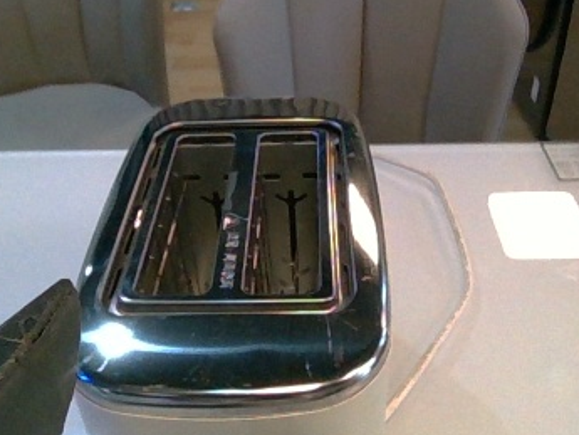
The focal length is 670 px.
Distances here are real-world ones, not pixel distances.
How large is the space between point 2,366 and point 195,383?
0.684 feet

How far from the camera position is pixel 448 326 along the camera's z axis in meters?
0.552

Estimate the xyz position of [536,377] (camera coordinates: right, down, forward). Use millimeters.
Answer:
(187, 120, 514)

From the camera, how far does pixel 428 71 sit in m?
1.115

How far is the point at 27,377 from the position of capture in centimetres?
8.4

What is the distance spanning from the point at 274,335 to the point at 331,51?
883 mm

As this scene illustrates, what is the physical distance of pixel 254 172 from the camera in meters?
0.404

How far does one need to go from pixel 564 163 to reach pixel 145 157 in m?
0.499

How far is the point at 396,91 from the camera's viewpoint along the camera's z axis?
1146mm

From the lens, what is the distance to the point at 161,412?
28.3 centimetres

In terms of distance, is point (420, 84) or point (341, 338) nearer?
point (341, 338)

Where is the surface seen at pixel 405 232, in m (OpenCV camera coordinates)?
(0.112, 0.014, 0.649)

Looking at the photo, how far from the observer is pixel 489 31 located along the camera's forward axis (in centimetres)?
101.5

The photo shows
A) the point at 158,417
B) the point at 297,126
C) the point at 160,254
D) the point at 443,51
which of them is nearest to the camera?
the point at 158,417

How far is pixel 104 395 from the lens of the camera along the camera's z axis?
286mm

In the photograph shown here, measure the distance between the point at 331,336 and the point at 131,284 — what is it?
0.331ft

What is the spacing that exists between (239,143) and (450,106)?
765mm

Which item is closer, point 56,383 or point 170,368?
point 56,383

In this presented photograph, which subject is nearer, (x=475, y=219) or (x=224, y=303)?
(x=224, y=303)

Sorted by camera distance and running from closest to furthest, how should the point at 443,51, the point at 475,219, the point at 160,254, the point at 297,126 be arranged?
1. the point at 160,254
2. the point at 297,126
3. the point at 475,219
4. the point at 443,51

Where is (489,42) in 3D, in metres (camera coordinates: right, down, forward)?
(0.313, -0.274, 1.022)

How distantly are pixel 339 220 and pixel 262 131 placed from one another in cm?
10.2

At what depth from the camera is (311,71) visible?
1124 mm
